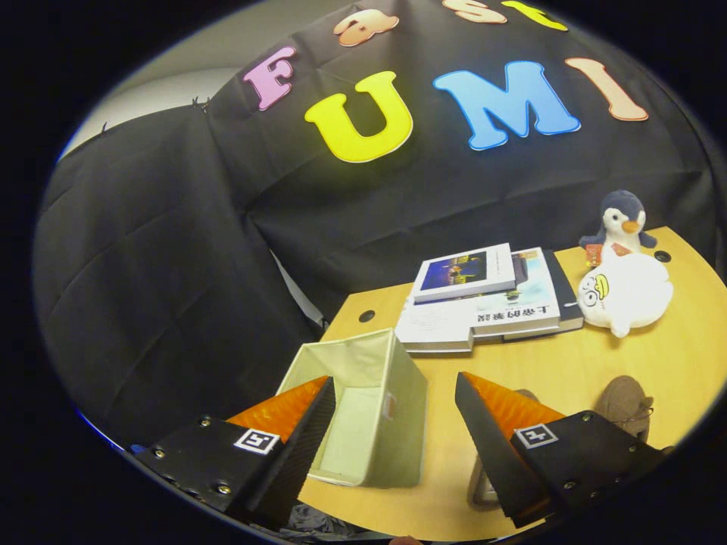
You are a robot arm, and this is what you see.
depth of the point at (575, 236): 54.2 centimeters
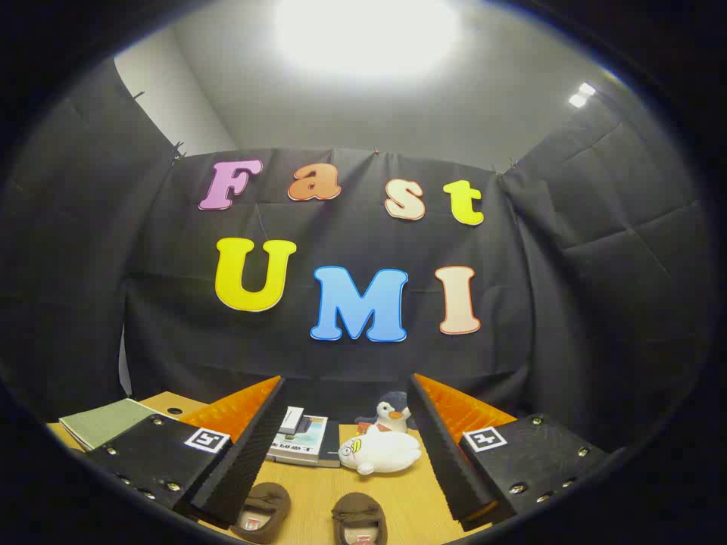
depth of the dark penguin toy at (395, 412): 53.2 centimeters
